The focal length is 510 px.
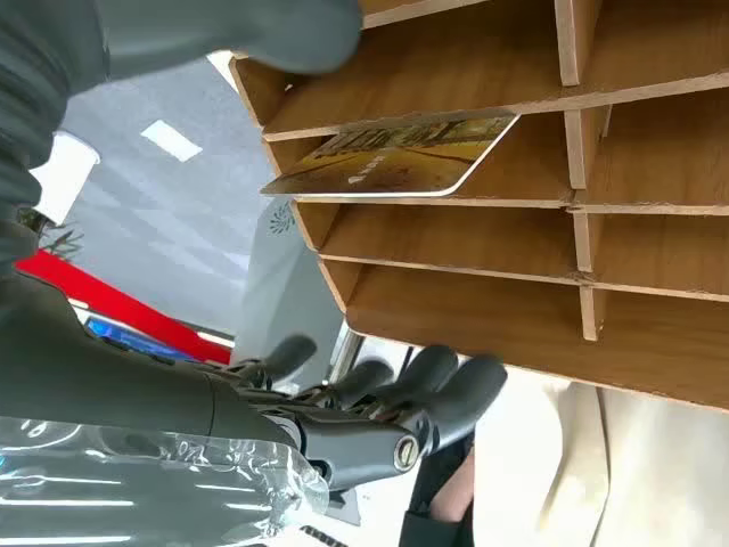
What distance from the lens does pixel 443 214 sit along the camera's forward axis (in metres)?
0.190

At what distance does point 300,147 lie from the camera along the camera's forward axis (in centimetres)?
18.3

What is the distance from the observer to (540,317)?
0.185 meters

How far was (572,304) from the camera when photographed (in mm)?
183

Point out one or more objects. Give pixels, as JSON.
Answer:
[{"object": "organiser", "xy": [681, 262]}]

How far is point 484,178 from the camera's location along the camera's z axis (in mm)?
151

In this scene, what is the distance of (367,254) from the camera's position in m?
0.195

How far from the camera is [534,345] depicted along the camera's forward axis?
7.06 inches

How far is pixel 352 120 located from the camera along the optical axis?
157 millimetres

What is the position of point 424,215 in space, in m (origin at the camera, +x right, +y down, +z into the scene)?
(0.023, -0.022, 0.195)
